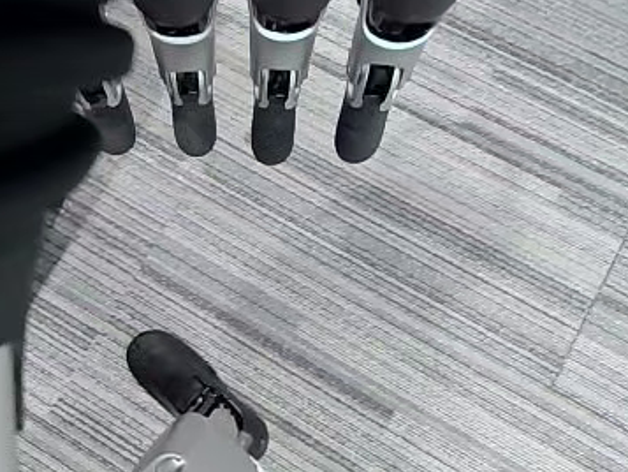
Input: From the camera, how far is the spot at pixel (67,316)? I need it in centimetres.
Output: 57.8 cm
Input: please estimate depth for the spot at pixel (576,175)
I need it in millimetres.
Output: 693 mm
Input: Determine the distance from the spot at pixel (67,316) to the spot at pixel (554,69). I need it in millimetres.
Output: 632 mm
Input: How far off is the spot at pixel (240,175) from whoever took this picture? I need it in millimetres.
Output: 644 mm
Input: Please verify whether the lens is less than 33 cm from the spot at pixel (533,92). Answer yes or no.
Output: no
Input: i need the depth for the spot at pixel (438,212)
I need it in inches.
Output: 26.1 in
